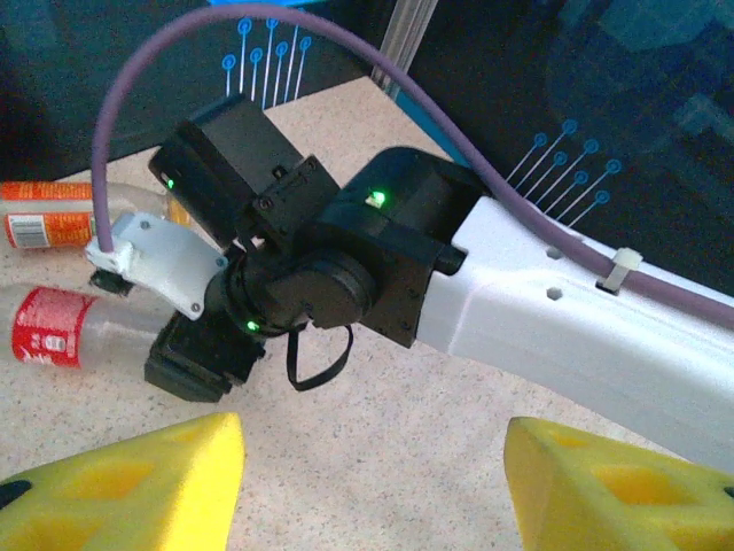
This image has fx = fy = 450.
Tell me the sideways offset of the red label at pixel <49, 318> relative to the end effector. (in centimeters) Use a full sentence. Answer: The TCP must translate sideways to align with the red label at pixel <49, 318>, by 25 centimeters to the left.
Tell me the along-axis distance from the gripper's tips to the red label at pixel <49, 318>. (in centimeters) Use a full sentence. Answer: Looking down the gripper's axis, the fingertips are behind the red label at pixel <49, 318> by 22 centimeters.
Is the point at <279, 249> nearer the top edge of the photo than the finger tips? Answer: Yes.
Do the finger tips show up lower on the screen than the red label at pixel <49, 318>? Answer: Yes.
